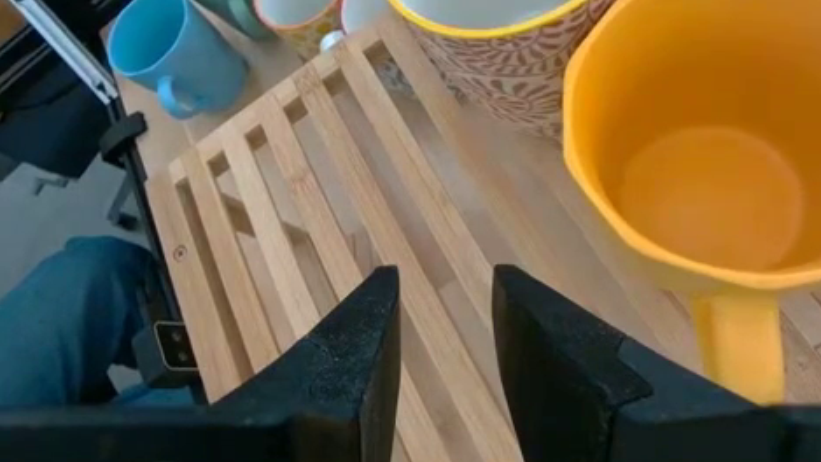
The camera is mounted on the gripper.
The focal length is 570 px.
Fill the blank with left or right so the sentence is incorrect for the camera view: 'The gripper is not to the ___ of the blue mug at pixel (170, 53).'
right
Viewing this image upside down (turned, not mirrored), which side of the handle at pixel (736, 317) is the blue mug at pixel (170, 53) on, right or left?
right
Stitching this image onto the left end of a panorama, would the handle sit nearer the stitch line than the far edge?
yes
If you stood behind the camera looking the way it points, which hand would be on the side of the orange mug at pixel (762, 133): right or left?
right
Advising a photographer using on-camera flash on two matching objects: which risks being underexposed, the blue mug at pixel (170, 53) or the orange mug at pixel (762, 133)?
the blue mug
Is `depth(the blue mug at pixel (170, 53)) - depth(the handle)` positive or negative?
positive
